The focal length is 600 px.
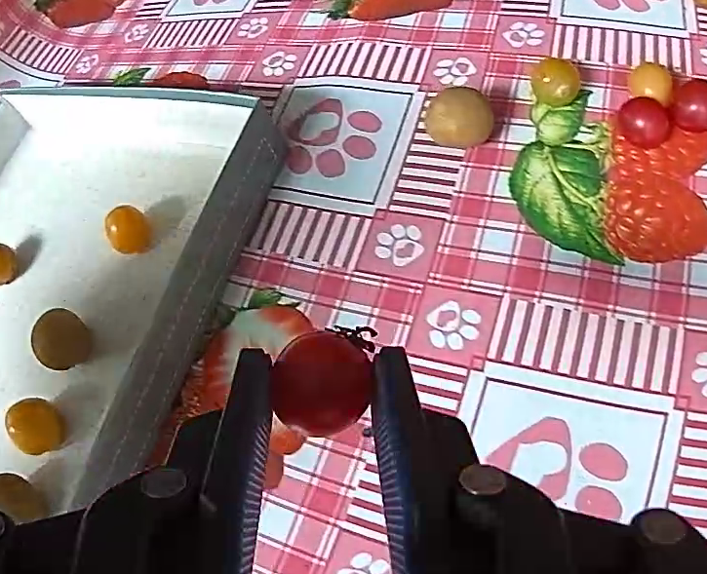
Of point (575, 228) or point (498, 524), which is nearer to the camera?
point (498, 524)

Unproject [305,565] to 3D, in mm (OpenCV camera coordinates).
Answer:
(-15, 96, 189)

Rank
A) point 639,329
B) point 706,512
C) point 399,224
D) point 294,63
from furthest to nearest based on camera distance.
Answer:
point 294,63
point 399,224
point 639,329
point 706,512

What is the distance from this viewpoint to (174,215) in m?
0.267

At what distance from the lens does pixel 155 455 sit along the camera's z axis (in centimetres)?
21.7

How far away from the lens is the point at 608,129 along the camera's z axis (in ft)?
0.747

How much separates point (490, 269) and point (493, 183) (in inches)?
1.50

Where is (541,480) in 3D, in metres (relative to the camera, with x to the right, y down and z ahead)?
(0.061, 0.063, 0.180)

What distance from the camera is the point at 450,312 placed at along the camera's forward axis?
0.215m

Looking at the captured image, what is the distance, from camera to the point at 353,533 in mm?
190

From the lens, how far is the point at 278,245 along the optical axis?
0.816 ft

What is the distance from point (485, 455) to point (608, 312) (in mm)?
65

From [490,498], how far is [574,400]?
5.08 inches

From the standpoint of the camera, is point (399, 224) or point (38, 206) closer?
point (399, 224)

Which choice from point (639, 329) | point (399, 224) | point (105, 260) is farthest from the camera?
point (105, 260)

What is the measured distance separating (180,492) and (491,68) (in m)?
0.241

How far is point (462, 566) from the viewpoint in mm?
68

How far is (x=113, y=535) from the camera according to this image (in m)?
0.063

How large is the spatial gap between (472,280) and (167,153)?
0.548 feet

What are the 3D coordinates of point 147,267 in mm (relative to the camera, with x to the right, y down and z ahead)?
(-92, -8, 258)

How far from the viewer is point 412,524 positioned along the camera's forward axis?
0.239ft

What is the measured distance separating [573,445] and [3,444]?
0.780 ft

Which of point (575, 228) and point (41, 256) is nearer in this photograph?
point (575, 228)
